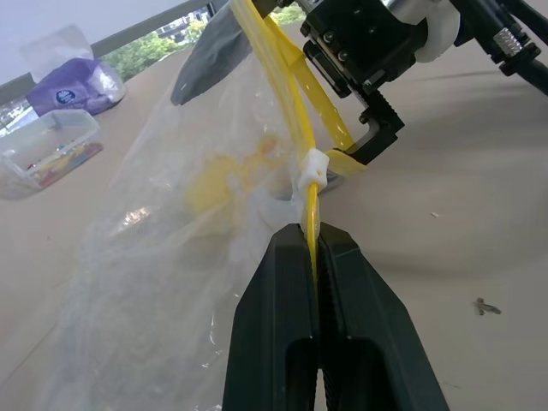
From this vantage point, how far off is pixel (302, 54)? Tell me briefly. Approximately 161 millimetres.
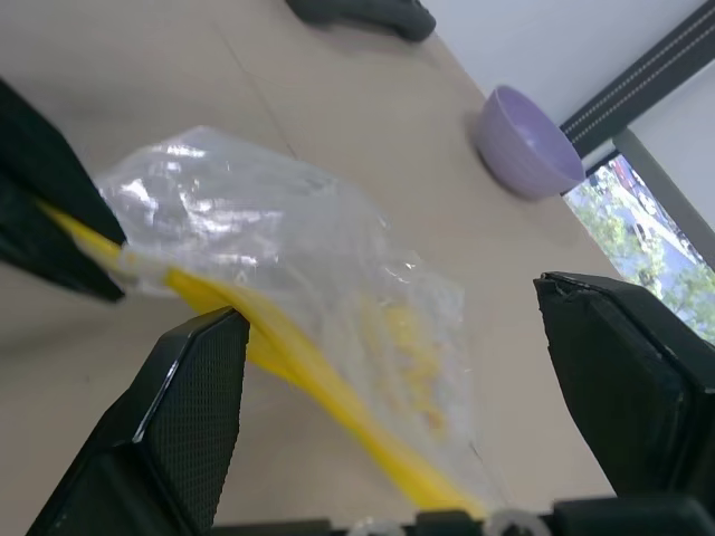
From this vantage point, how far off is pixel (54, 146)? Tell me briefly. Approximately 101 millimetres.
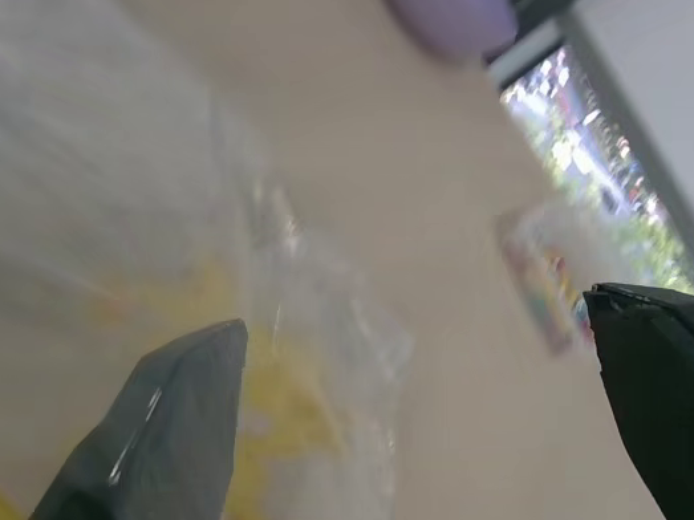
From this vantage point, how far off is pixel (100, 431)? Tell me briefly. Approximately 66 millimetres.
